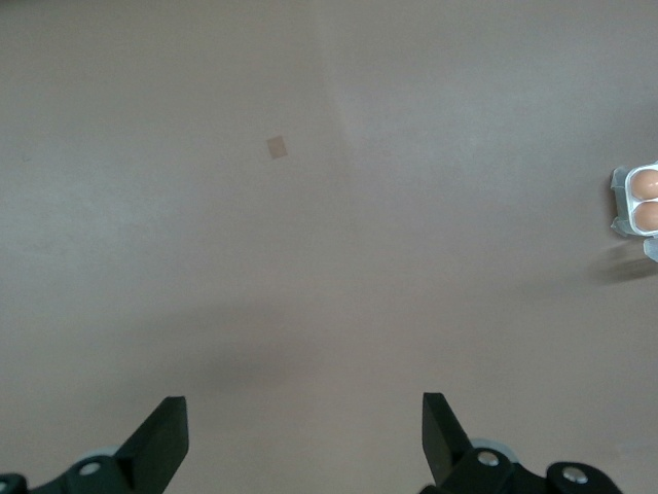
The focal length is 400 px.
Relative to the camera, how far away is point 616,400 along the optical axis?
619 mm

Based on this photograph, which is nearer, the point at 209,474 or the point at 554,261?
the point at 554,261

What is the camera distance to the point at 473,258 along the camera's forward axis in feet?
1.965

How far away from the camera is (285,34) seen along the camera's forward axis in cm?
56.6

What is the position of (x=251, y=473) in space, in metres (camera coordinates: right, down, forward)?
(-0.130, 0.358, 0.637)

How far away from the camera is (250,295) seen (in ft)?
1.991

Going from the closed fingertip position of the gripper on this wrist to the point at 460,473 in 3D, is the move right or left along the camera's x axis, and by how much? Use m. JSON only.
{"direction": "right", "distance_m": 0.042}

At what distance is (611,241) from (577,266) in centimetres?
6.2

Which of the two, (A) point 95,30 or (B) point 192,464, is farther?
(B) point 192,464

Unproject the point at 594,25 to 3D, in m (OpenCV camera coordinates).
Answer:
(0.372, -0.321, 0.561)

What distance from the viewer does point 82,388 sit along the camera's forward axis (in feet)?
2.047

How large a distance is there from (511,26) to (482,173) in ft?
0.687

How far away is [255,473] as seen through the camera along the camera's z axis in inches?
25.06

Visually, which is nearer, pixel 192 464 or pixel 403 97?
pixel 403 97

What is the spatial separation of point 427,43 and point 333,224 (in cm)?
29.1

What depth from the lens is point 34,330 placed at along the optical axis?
24.19 inches

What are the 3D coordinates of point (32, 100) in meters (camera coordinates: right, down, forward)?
(-0.439, -0.221, 0.578)

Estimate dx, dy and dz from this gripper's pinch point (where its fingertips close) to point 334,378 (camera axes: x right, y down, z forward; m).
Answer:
(0.014, 0.135, 0.455)

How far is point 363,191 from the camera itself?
59.0 cm

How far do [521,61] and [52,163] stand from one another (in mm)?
703

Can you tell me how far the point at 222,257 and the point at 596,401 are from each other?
0.624 m

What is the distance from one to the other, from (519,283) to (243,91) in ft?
1.642

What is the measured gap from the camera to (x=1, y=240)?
0.600 meters

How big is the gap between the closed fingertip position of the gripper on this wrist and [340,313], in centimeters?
44.6

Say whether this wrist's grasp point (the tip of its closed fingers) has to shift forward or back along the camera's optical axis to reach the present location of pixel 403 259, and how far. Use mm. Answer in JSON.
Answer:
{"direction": "forward", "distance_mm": 436}
